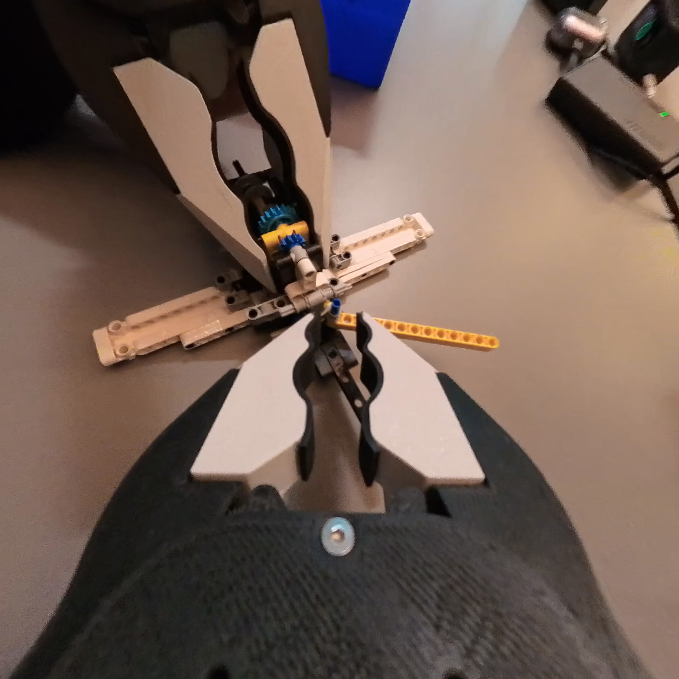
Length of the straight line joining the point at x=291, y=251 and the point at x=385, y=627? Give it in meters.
Approx. 0.136 m.
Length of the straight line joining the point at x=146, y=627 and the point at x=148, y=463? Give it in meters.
Approx. 0.033 m.
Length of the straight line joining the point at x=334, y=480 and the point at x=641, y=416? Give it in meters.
Approx. 0.239 m.
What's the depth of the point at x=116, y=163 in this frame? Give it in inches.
Approx. 8.0 in.
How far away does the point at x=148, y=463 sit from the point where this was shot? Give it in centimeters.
Approx. 6.5 cm.
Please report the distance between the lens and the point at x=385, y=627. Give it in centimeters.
Approx. 4.0 cm.
